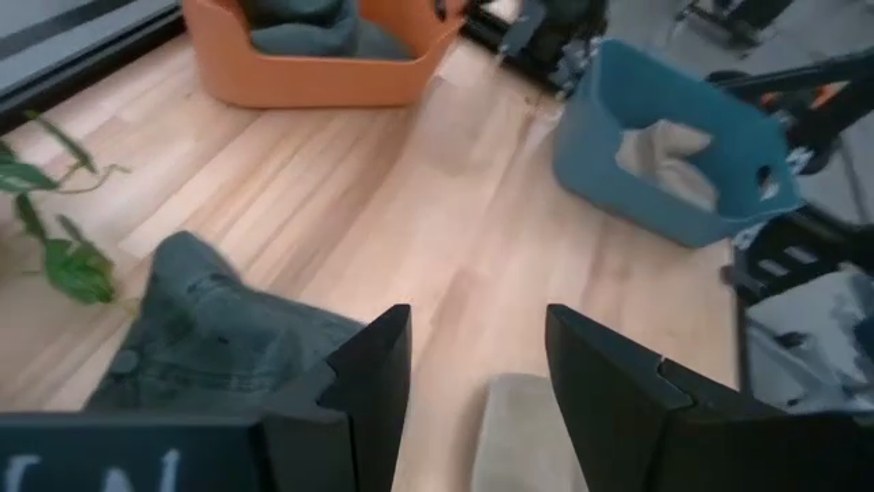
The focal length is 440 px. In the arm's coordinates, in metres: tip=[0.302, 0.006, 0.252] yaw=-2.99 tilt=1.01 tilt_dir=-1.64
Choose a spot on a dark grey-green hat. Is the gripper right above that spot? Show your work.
Dark grey-green hat: pixel (205, 342)
Going straight down, the gripper lands at: (331, 483)
Error right in the image ≈ -0.103 m
Error up in the image ≈ 0.079 m
Image right, in the arm's axes = (cos(yaw), sin(yaw)) = (cos(-2.99), sin(-2.99)) = (-0.989, -0.151)
Image up, in the arm's axes = (-sin(yaw), cos(yaw)) = (0.151, -0.989)
Move = error right * image right + error up * image up = -0.103 * (-0.989, -0.151) + 0.079 * (0.151, -0.989) = (0.114, -0.063) m
Goal = tip + move = (0.302, 0.006) + (0.114, -0.063) = (0.416, -0.057) m
Length of the move = sqrt(0.114^2 + (-0.063)^2) = 0.130 m
Lined up (within 0.02 m)? 0.130 >= 0.02, so no
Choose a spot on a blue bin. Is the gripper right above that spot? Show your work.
Blue bin: pixel (602, 152)
Going straight down, the gripper lands at: (331, 483)
Error right in the image ≈ 0.233 m
Error up in the image ≈ 0.321 m
Image right, in the arm's axes = (cos(yaw), sin(yaw)) = (cos(-2.99), sin(-2.99)) = (-0.989, -0.151)
Image up, in the arm's axes = (-sin(yaw), cos(yaw)) = (0.151, -0.989)
Move = error right * image right + error up * image up = 0.233 * (-0.989, -0.151) + 0.321 * (0.151, -0.989) = (-0.182, -0.353) m
Goal = tip + move = (0.302, 0.006) + (-0.182, -0.353) = (0.120, -0.347) m
Length of the move = sqrt((-0.182)^2 + (-0.353)^2) = 0.397 m
Lined up (within 0.02 m)? 0.397 >= 0.02, so no
